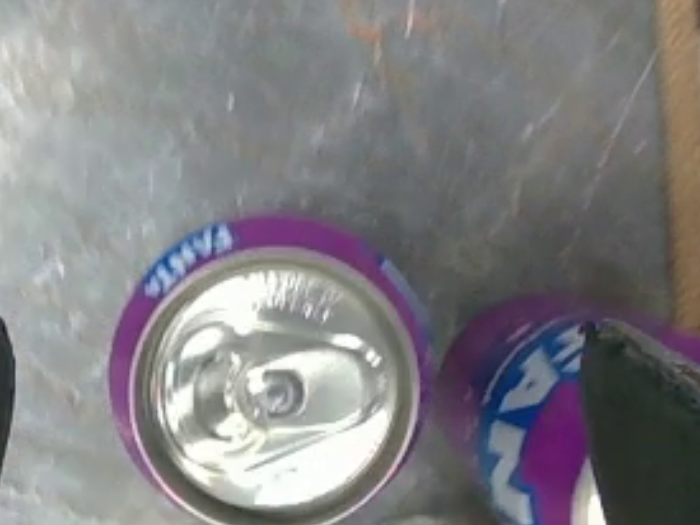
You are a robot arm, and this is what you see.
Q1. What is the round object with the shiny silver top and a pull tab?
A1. A Fanta can

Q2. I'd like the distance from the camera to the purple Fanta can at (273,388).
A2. 19.1 cm

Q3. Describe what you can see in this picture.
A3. Two purple Fanta cans are on a scratched grey surface, one seen from above with its silver lid facing the camera and the other partly cut off at the lower right. Dark gripper fingers show at the left and right edges, with the right one covering part of a can. A tan strip runs along the upper right edge.

